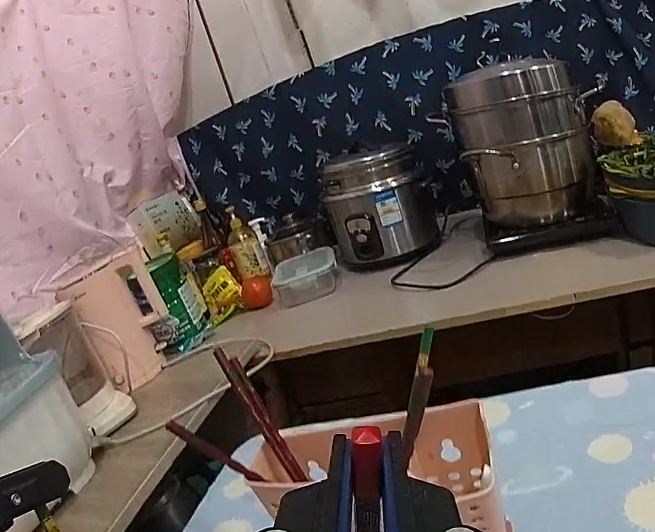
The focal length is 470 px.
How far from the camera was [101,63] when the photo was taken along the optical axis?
1.096 m

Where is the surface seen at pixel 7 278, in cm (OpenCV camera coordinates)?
(-64.2, 0.0, 78.4)

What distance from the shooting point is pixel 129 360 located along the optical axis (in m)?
0.834

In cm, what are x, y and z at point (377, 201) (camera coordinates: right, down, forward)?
(10.7, -14.2, 101.8)

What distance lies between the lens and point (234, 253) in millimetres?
1263

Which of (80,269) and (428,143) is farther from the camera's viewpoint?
(428,143)

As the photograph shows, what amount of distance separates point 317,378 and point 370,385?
116 millimetres

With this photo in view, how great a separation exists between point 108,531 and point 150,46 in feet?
4.190

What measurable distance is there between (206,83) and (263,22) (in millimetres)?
271

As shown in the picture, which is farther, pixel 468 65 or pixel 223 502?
pixel 468 65

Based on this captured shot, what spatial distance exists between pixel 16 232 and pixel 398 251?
0.837 metres

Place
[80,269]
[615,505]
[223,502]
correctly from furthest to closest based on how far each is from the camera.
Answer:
[80,269] > [223,502] > [615,505]

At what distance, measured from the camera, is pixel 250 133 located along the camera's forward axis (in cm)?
135.3

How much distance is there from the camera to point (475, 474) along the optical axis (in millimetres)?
327

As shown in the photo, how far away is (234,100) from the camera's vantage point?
1.438 metres

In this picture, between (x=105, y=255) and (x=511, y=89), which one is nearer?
(x=511, y=89)

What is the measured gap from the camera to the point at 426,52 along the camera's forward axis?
113.1cm

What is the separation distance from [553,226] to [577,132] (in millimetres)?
198

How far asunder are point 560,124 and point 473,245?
352 millimetres

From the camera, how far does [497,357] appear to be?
0.838 meters

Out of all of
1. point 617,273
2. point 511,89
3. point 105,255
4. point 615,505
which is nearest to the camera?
point 615,505

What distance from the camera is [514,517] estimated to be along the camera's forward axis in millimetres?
357

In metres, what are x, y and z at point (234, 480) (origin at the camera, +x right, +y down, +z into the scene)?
(-0.130, 0.284, 0.580)
